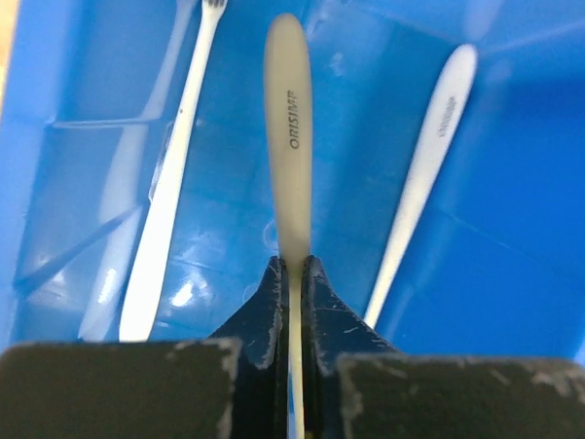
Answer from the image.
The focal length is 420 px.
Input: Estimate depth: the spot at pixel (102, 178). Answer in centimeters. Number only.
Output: 13.4
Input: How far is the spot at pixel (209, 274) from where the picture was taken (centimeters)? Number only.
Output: 20.6
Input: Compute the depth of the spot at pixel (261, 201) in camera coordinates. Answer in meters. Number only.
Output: 0.200
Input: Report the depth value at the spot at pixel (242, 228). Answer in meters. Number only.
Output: 0.203
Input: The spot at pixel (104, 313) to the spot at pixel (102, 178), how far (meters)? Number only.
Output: 0.077
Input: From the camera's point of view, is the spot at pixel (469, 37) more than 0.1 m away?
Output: Yes.
